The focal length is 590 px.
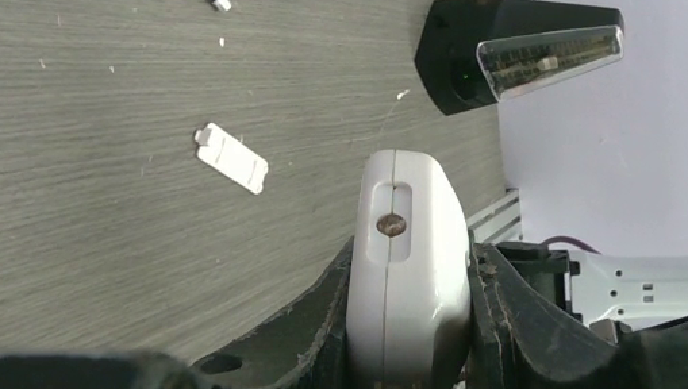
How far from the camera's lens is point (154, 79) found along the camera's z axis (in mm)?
337

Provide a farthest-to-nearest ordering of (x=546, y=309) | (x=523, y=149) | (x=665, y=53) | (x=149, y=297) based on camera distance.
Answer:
1. (x=523, y=149)
2. (x=665, y=53)
3. (x=149, y=297)
4. (x=546, y=309)

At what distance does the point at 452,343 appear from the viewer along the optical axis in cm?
9.6

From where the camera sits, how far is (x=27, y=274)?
0.923 feet

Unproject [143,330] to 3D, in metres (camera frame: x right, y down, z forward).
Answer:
(-0.103, 0.071, 0.329)

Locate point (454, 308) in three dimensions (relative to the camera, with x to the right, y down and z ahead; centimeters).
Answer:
(1.8, 1.9, 9.4)

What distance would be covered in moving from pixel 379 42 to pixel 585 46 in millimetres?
202

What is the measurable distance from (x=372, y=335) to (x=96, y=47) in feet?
0.884

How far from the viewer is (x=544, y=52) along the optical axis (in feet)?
1.816

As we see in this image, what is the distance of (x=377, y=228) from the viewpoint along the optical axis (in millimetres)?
101

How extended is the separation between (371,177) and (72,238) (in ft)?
0.755

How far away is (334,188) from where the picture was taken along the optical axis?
1.559ft

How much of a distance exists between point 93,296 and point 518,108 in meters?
0.659

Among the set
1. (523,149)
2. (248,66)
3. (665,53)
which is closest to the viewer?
(248,66)

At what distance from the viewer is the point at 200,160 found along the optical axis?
362 mm

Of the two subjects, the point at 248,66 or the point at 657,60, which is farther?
the point at 657,60

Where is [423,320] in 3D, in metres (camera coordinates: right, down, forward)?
(0.013, 0.020, 0.090)

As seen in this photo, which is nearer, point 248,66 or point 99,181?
point 99,181

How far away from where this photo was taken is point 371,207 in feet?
0.344

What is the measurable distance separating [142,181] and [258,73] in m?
0.117

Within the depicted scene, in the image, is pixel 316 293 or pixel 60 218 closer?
pixel 316 293

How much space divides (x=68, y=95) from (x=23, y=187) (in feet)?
0.157

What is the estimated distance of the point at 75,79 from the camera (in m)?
0.299
